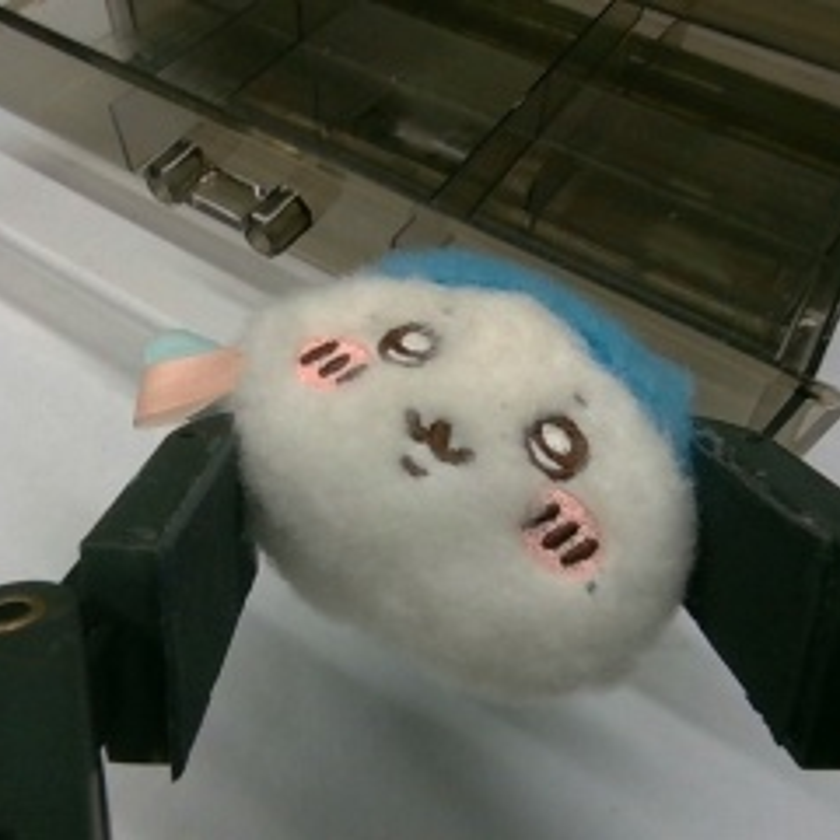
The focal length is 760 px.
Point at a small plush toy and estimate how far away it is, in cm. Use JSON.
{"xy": [463, 414], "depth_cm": 7.6}
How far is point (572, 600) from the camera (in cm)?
7.5
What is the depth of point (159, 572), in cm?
6.4
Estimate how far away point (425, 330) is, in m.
0.079
